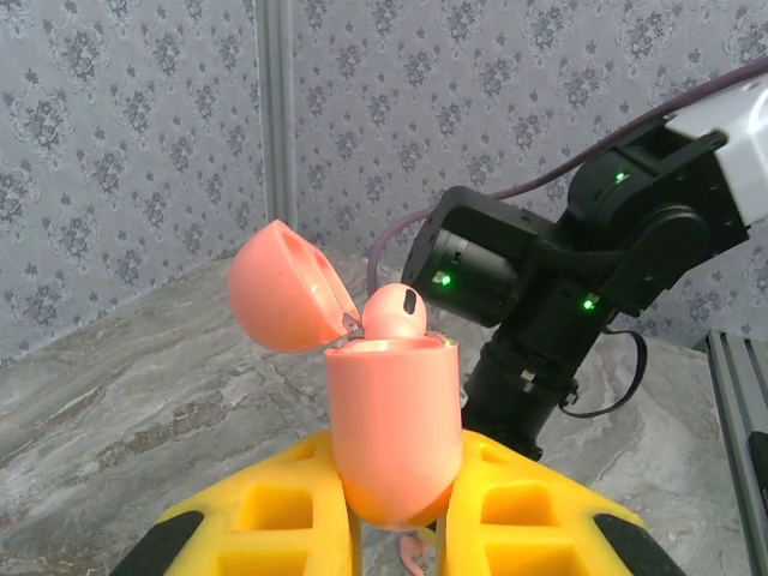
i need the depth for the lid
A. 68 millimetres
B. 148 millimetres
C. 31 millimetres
A
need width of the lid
17 millimetres.
